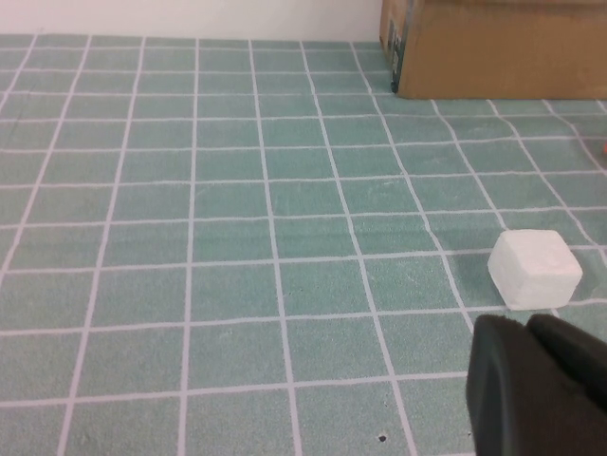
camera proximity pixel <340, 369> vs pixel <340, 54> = pixel <340, 369>
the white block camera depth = 0.288 m
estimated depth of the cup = can't see any cup
